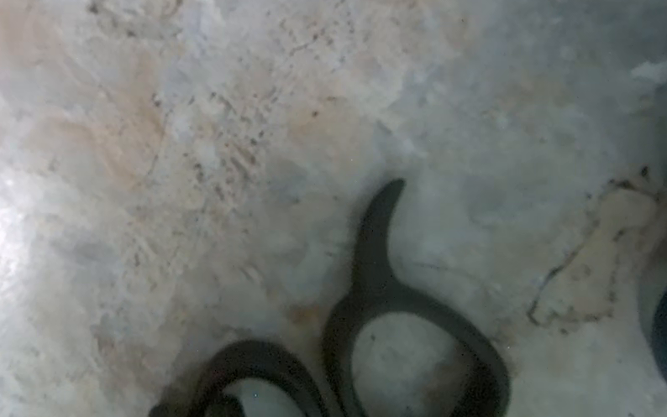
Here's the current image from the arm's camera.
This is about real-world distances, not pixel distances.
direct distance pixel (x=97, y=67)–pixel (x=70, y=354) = 0.045 m
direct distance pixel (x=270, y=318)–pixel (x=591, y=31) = 0.065 m
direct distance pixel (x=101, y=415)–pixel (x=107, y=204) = 0.035 m
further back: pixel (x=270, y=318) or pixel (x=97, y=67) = pixel (x=270, y=318)
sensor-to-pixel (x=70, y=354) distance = 0.090 m
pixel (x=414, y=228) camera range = 0.100 m
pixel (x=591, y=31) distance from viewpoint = 0.097 m
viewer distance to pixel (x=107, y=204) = 0.083 m
